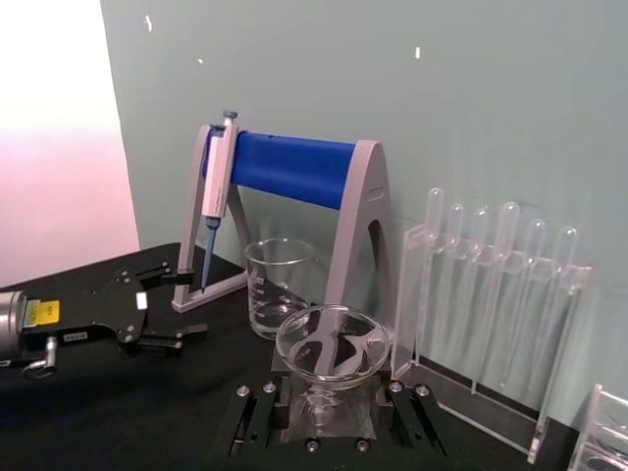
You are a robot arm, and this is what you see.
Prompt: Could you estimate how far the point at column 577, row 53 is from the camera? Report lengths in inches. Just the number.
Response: 12.3

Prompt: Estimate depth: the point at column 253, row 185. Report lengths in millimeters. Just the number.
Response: 480

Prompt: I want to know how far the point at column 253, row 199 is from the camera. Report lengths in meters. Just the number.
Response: 0.663

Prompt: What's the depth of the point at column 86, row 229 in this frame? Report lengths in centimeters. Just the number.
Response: 98.5

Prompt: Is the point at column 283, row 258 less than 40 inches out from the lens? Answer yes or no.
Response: yes

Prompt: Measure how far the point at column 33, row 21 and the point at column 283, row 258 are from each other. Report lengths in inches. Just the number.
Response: 30.1

